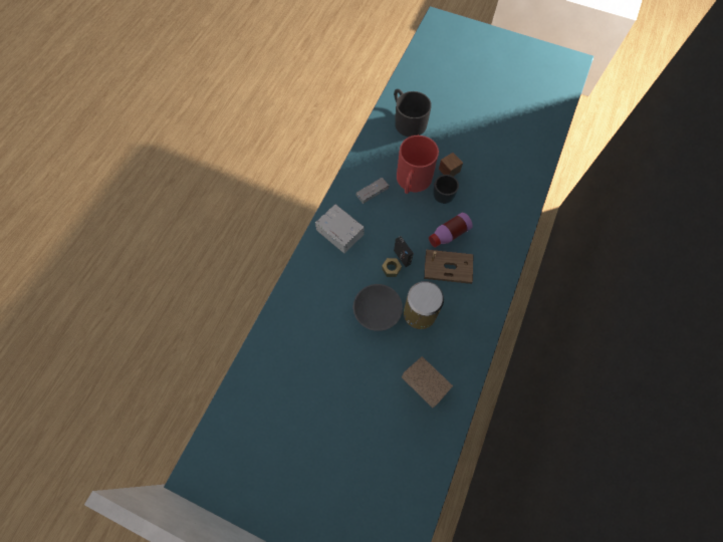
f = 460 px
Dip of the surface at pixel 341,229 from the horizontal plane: 0 degrees
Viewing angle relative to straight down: 23 degrees
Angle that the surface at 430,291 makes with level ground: 0 degrees
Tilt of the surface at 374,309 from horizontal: 0 degrees
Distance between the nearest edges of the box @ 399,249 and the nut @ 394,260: 1 centimetre
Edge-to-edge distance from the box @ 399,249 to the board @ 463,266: 3 centimetres
